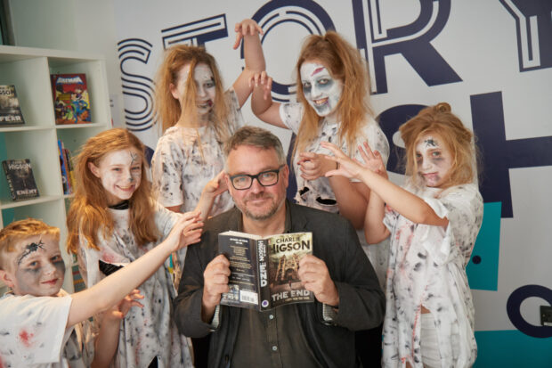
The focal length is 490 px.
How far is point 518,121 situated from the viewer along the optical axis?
3.09 metres

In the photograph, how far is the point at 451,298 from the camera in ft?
7.20

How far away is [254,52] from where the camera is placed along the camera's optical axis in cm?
310

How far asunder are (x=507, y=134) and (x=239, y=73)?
7.09 feet

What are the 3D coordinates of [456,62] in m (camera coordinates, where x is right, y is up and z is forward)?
(1.19, 0.80, 3.21)

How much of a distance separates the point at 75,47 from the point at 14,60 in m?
0.74

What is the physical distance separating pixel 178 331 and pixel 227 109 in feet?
4.39

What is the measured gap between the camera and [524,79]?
3.04 metres

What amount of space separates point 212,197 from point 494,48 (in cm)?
203

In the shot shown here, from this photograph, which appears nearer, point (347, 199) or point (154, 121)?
point (347, 199)

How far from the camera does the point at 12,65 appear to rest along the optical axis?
3.84 m

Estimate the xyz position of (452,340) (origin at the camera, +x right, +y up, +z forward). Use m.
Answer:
(0.79, -0.70, 2.19)

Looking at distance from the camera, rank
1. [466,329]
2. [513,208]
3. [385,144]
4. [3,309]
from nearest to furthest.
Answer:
1. [3,309]
2. [466,329]
3. [385,144]
4. [513,208]

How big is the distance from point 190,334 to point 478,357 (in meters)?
2.27

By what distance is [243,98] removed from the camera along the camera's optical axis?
10.5 feet

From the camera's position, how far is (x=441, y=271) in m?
2.20

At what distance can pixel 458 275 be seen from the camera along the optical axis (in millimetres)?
2230

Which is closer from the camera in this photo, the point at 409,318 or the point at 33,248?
the point at 33,248

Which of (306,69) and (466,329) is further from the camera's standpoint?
(306,69)

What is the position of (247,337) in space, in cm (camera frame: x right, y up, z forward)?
(-12, -66, 210)

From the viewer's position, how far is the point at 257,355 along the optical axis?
6.78 ft

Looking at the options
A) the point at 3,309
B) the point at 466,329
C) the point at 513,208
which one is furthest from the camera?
the point at 513,208

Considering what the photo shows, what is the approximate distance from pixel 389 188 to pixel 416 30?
1.66 m
